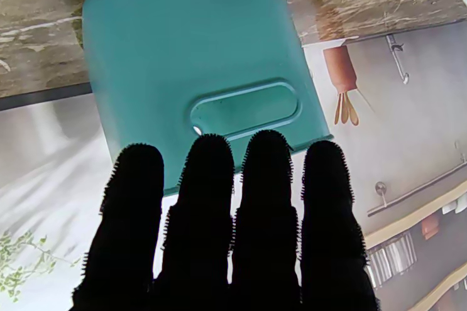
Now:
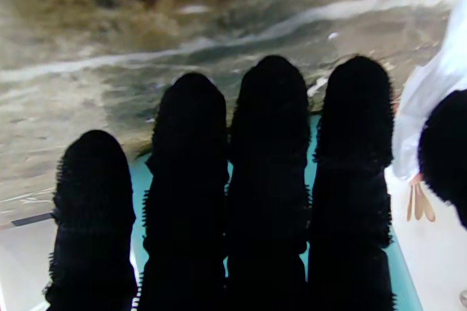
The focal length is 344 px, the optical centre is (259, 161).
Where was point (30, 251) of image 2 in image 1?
out of view
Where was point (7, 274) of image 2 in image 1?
out of view
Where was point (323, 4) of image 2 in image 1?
out of view
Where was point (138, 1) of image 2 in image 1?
out of view
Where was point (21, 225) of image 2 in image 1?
out of view
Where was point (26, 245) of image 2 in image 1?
out of view
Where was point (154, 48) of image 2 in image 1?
out of view
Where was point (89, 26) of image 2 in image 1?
out of view
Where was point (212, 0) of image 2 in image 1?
out of view
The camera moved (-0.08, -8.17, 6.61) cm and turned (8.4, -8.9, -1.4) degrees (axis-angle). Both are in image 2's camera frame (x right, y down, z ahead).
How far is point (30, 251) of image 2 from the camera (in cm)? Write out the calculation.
Match in image 1: out of view, so can't triangulate
Estimated depth ≈ 45.4 cm
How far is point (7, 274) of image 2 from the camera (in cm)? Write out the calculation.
Match in image 1: out of view, so can't triangulate
Estimated depth ≈ 44.0 cm
